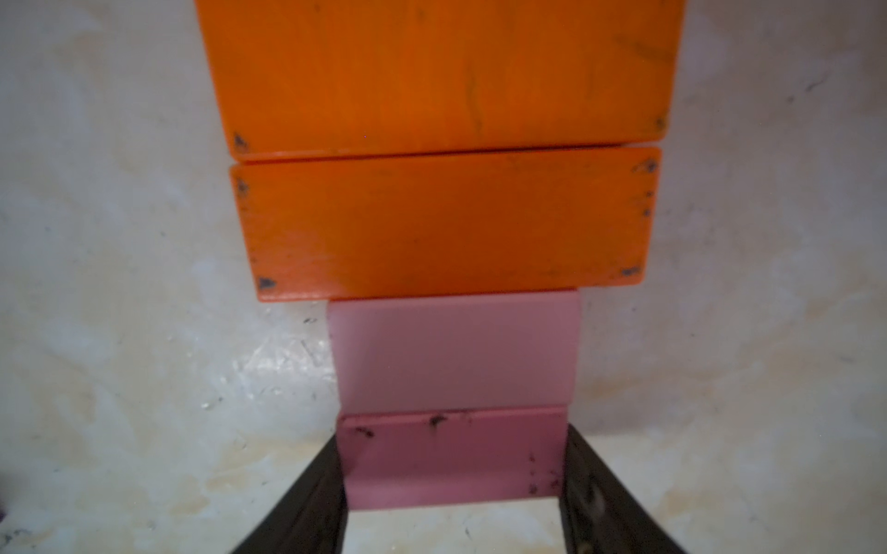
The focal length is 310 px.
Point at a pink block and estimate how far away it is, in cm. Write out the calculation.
Pixel: (485, 351)
Edges: (453, 296), (458, 408)
Apparent size = √((458 − 453)² + (408 − 296)²) = 112 px
True size ≈ 2.8 cm
Depth = focal length × true size / apparent size = 310 × 2.8 / 112 = 7.8 cm
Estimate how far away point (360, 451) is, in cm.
8.2
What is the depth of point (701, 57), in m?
0.074
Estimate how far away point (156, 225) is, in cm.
8.1
